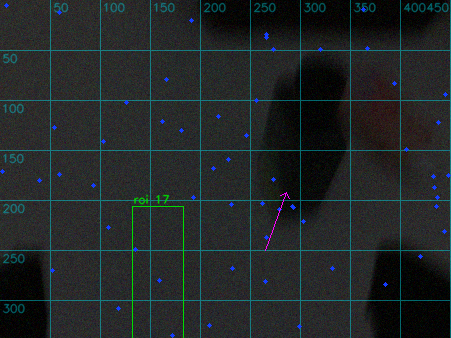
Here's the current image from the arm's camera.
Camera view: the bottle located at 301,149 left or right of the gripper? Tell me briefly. Should be right.
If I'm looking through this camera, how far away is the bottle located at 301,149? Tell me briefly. 32.9 cm from the camera.
